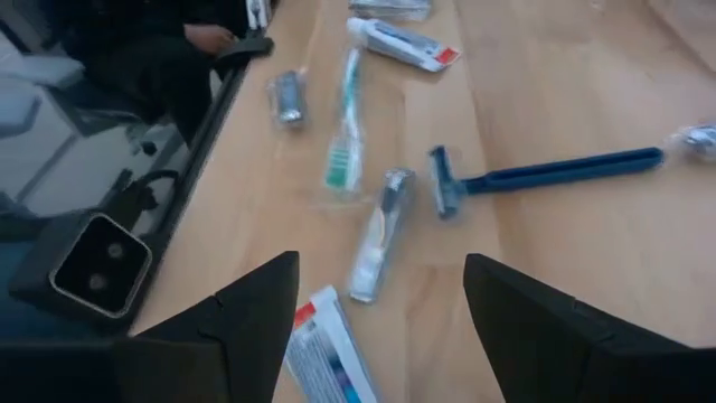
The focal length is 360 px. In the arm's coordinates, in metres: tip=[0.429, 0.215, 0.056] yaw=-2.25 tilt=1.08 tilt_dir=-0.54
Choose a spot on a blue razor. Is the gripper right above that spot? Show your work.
Blue razor: pixel (549, 174)
Going straight down, the gripper lands at: (414, 341)
Offset right in the image: about 0.080 m
Offset up in the image: about 0.078 m
Image right, in the arm's axes = (cos(yaw), sin(yaw)) = (cos(-2.25), sin(-2.25)) = (-0.628, -0.778)
Image up, in the arm's axes = (-sin(yaw), cos(yaw)) = (0.778, -0.628)
Move = offset right * image right + offset up * image up = 0.080 * (-0.628, -0.778) + 0.078 * (0.778, -0.628) = (0.010, -0.111) m
Target = tip + move = (0.429, 0.215) + (0.010, -0.111) = (0.439, 0.104) m
Distance to move = sqrt(0.010^2 + (-0.111)^2) = 0.111 m
Lined up (within 0.02 m)? 0.111 >= 0.02, so no
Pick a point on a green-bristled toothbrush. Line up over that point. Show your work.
Green-bristled toothbrush: pixel (340, 163)
Going straight down, the gripper lands at: (414, 341)
Offset right in the image: about -0.032 m
Offset up in the image: about 0.105 m
Image right, in the arm's axes = (cos(yaw), sin(yaw)) = (cos(-2.25), sin(-2.25)) = (-0.628, -0.778)
Image up, in the arm's axes = (-sin(yaw), cos(yaw)) = (0.778, -0.628)
Move = offset right * image right + offset up * image up = -0.032 * (-0.628, -0.778) + 0.105 * (0.778, -0.628) = (0.102, -0.041) m
Target = tip + move = (0.429, 0.215) + (0.102, -0.041) = (0.531, 0.174) m
Distance to move = sqrt(0.102^2 + (-0.041)^2) = 0.110 m
Lined up already (within 0.02 m)? 0.110 >= 0.02, so no
